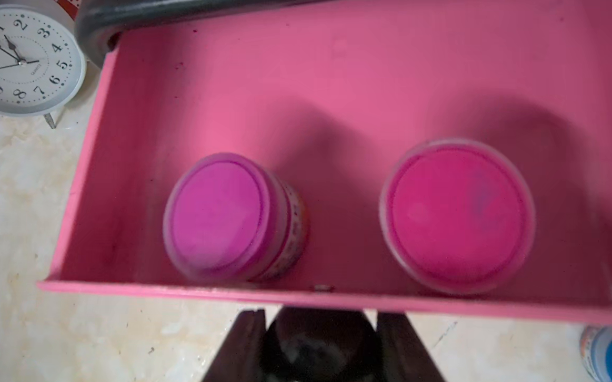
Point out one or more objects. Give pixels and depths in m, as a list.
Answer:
- white alarm clock (10,61): 0.323 m

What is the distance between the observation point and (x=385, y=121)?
121 mm

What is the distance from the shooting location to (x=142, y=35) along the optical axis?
0.131 m

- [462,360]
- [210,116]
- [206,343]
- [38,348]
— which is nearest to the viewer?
[210,116]

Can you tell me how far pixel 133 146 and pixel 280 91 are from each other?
59mm

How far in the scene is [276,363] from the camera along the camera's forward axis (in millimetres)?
80

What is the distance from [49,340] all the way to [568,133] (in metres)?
0.395

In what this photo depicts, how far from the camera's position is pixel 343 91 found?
12.5cm

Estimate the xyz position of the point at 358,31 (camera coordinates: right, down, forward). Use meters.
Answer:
(0.019, -0.055, 0.124)

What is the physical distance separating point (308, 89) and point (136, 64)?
6.6 centimetres

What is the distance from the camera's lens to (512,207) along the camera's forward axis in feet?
0.250

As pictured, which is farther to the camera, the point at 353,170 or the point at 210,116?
the point at 210,116

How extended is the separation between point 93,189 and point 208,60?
0.207ft

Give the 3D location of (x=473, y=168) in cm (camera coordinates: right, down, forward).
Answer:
(3.8, -0.5, 7.9)

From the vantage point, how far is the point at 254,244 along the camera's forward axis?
0.291 ft

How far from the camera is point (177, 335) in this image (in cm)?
28.8

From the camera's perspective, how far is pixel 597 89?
101 mm

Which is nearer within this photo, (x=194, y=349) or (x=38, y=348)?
(x=194, y=349)
